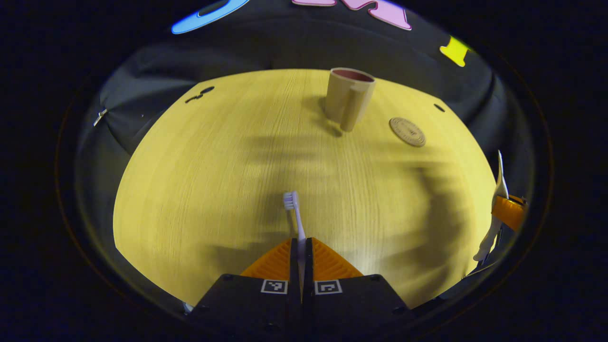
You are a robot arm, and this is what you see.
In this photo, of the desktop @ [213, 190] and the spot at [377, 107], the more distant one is the spot at [377, 107].
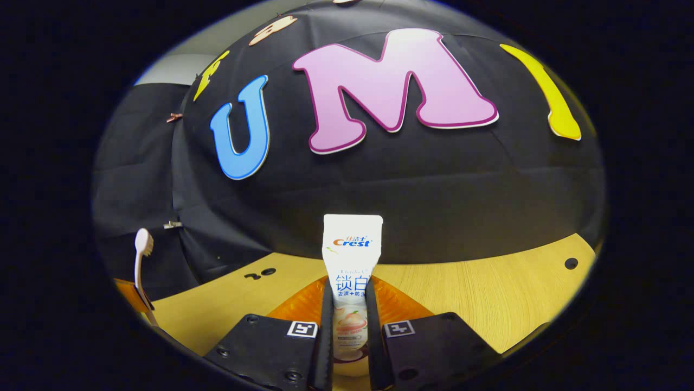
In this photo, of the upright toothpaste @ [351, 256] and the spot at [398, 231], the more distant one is the spot at [398, 231].
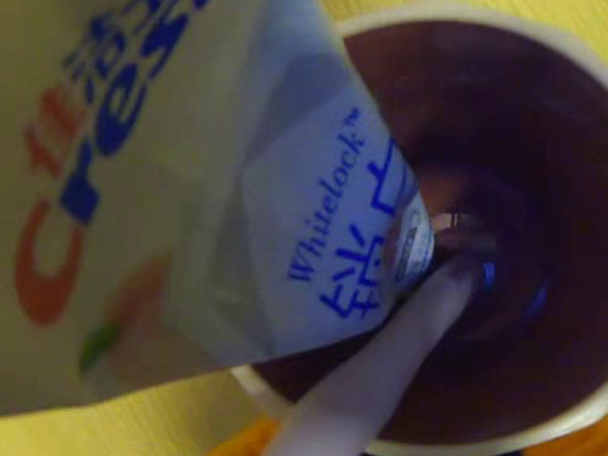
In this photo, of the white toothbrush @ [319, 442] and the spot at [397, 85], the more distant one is the spot at [397, 85].
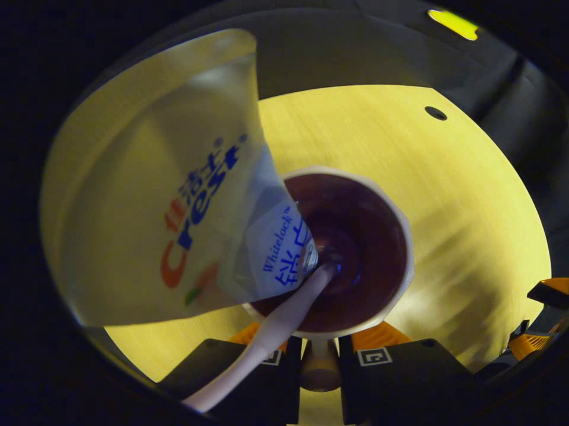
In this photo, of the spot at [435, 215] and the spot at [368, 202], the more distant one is the spot at [435, 215].
